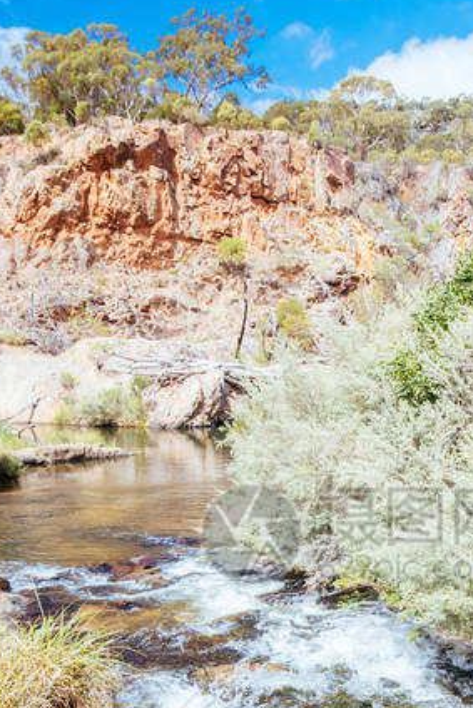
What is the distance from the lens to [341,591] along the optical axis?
9707 mm

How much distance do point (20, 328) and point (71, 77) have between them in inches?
924

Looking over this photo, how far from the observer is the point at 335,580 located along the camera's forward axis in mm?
10017

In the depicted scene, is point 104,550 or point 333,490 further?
point 104,550

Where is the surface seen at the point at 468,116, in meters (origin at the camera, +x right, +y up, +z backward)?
(24.06, 23.27, -77.11)

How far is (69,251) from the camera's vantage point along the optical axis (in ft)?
159

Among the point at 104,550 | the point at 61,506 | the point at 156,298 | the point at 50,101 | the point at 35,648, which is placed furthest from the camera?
the point at 50,101

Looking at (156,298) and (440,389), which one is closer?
(440,389)

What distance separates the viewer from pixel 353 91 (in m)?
70.7

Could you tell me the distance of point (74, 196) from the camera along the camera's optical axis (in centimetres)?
4940

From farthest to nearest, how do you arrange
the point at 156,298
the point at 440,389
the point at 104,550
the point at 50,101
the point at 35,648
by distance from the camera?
the point at 50,101, the point at 156,298, the point at 104,550, the point at 440,389, the point at 35,648

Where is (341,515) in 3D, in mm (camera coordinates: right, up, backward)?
(1489, -2287, -9781)

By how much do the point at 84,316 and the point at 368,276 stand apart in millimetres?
17972

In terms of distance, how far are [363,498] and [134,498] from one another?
1067cm

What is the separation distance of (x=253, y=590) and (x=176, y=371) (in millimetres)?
25669

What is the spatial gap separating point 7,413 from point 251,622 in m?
23.7

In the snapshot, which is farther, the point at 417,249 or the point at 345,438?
the point at 417,249

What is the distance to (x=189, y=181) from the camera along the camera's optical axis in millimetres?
52372

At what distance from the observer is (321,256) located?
51.5m

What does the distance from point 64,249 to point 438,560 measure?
44.8 metres

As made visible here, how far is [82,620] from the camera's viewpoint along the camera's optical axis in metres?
9.28

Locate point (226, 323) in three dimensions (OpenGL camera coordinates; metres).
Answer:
(-0.36, 1.49, -46.38)

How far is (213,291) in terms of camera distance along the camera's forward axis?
4903 centimetres
